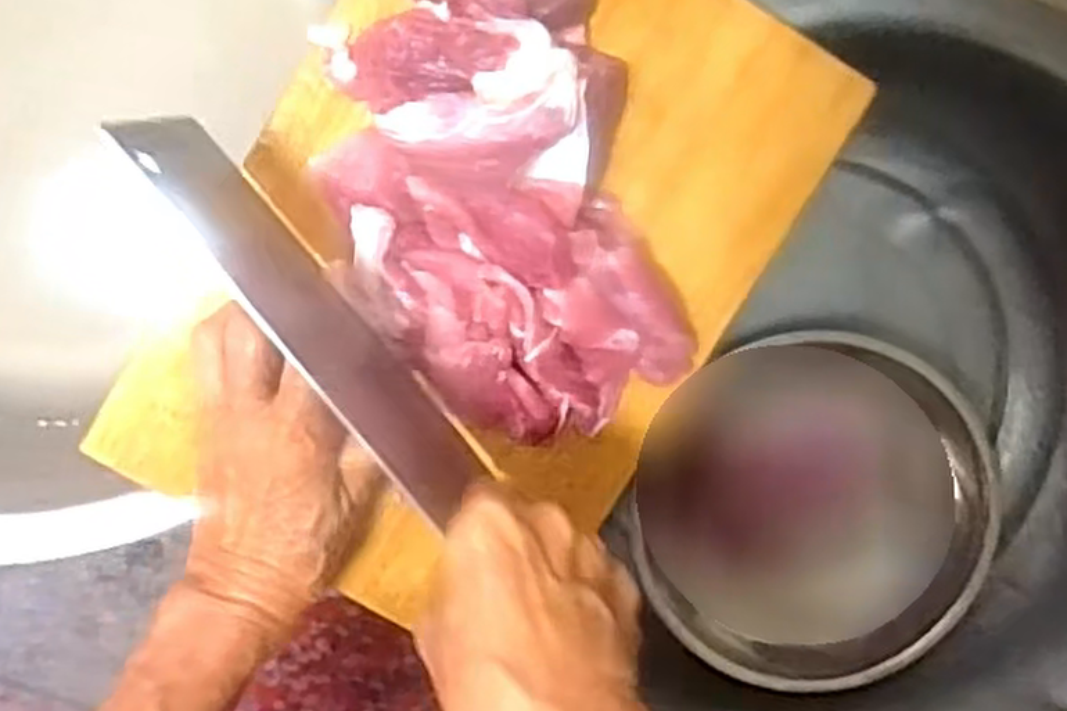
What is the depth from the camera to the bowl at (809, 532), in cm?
60.2
